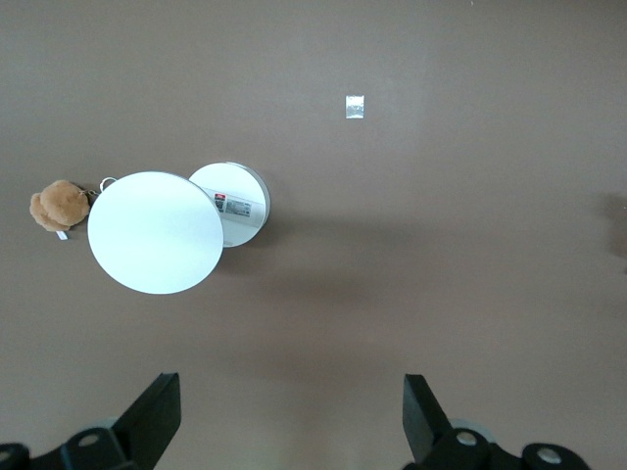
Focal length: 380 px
Q1. Which object has the greater depth, the point at (x=151, y=177) or the point at (x=200, y=300)?
(a) the point at (x=151, y=177)
(b) the point at (x=200, y=300)
A1. (b)

Q2. Tell me if the point at (x=168, y=313) is farther away than the point at (x=446, y=97).
(a) No
(b) Yes
A2. (b)

Q3. Measure how far the point at (x=13, y=241) and the point at (x=200, y=300) are from each other.
(a) 437 millimeters
(b) 302 millimeters
A3. (b)

Q4. Let me know the depth of the point at (x=13, y=241).
(a) 582 millimeters
(b) 961 millimeters
(c) 353 millimeters
A4. (a)

Q5. Please report the distance between the lens and the point at (x=458, y=234).
(a) 554 millimeters
(b) 1111 millimeters
A5. (a)

Q6. Along the viewing direction, how far away is the point at (x=401, y=329)?
(a) 592 millimeters
(b) 1682 millimeters
(c) 351 millimeters
(d) 998 millimeters
A6. (a)

Q7. Measure the point at (x=446, y=97) to the point at (x=458, y=234), straight line.
(a) 499 millimeters
(b) 310 millimeters
(c) 120 millimeters
(d) 193 millimeters
A7. (d)

